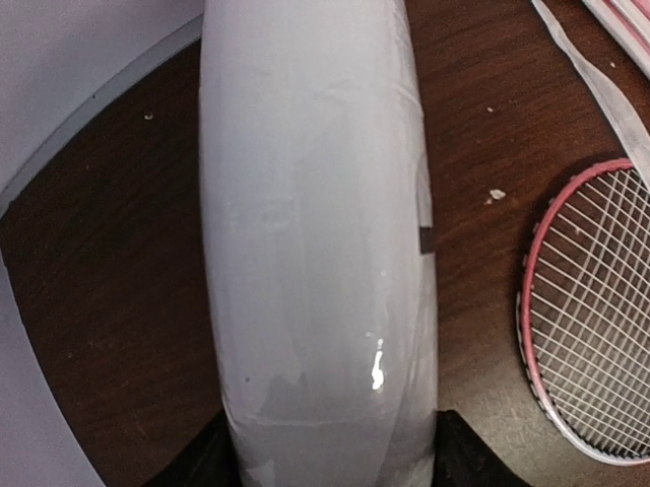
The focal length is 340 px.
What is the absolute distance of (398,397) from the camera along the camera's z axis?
6.6 centimetres

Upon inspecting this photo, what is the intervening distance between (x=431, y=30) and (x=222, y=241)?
0.590 feet

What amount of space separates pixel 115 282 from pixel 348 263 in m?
0.194

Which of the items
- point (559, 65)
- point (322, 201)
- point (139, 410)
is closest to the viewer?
point (322, 201)

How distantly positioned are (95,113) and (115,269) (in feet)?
0.388

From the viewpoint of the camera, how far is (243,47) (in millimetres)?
64

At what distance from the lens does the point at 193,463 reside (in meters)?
0.063

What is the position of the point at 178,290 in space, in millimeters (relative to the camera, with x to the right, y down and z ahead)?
(-91, 21, 186)

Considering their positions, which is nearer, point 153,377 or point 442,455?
point 442,455

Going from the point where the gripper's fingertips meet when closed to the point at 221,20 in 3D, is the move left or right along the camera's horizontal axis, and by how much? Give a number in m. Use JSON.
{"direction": "left", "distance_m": 0.028}

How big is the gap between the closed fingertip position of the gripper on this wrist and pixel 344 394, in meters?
0.039

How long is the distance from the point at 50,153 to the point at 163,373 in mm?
198

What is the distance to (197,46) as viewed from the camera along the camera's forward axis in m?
0.182

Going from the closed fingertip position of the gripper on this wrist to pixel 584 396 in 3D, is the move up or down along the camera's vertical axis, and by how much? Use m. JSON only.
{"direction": "down", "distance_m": 0.033}

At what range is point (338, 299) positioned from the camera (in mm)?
64

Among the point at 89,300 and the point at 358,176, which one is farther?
the point at 89,300

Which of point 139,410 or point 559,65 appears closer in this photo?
point 559,65

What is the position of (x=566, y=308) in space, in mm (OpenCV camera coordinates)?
(128, 30, 158)

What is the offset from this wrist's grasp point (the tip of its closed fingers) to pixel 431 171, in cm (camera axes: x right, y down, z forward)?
(4.9, -9.5, 7.6)

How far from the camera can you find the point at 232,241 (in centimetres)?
6.6

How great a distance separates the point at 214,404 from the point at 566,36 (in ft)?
1.060

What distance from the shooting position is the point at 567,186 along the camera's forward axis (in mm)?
154

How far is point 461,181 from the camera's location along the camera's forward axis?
167 mm

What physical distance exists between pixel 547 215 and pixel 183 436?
10.13 inches

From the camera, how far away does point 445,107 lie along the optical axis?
0.546 ft

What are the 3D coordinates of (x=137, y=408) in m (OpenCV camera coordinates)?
(-0.135, 0.107, 0.193)

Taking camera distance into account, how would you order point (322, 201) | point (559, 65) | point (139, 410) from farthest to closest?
point (139, 410) → point (559, 65) → point (322, 201)
